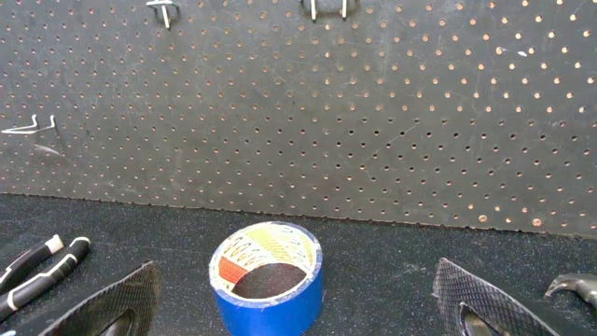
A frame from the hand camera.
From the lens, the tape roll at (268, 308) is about 21.0 cm away.
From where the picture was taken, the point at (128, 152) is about 38.4 cm away.
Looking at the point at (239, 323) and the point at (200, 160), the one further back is the point at (200, 160).
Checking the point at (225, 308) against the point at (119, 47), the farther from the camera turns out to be the point at (119, 47).
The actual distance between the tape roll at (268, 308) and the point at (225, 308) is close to 3.8 cm.
